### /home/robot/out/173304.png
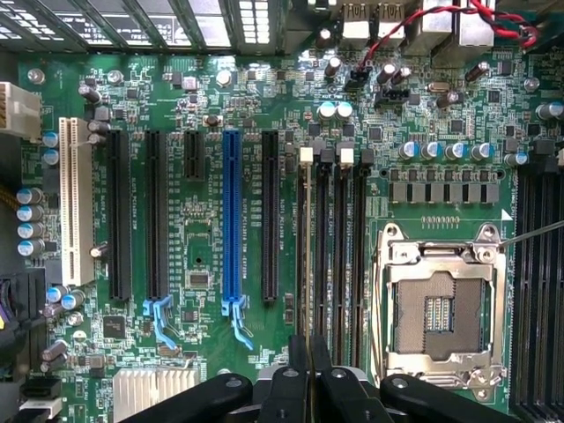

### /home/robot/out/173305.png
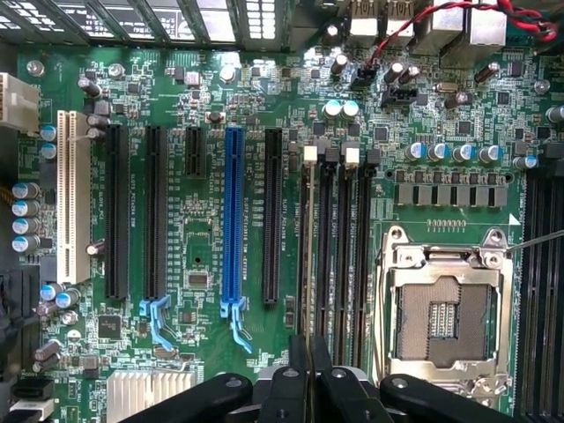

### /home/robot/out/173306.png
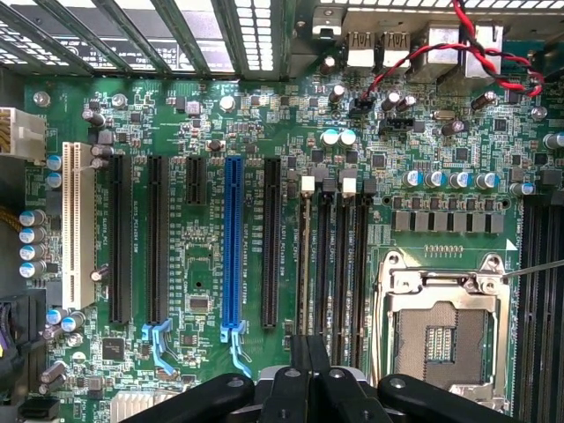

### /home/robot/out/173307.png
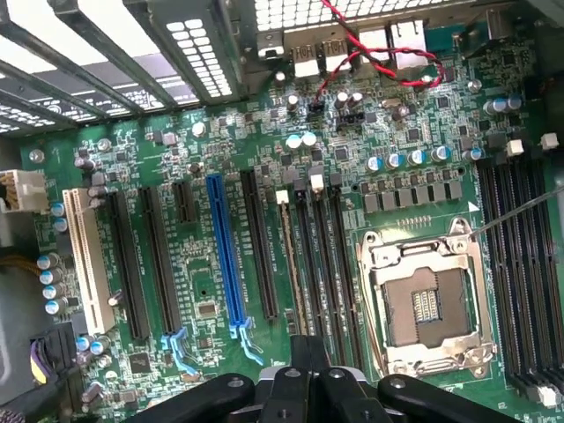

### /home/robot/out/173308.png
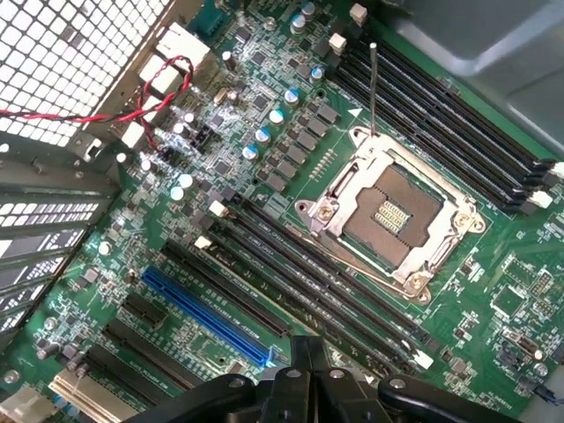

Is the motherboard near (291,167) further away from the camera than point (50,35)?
Yep

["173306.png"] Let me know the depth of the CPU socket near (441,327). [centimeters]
That's 19.4 cm.

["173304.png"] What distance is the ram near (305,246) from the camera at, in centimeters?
Maybe 19.4 cm.

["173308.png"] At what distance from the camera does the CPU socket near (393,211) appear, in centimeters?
Roughly 21.6 cm.

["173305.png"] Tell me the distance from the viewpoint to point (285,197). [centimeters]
I'd estimate 19.0 cm.

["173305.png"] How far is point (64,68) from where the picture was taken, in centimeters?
It's about 18.4 cm away.

